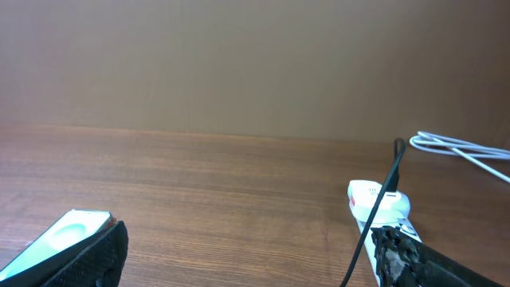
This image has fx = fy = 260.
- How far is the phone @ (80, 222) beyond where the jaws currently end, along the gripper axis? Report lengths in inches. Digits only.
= 7.8
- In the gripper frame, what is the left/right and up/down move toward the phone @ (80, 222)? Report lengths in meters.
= 0.236 to the left, 0.174 down
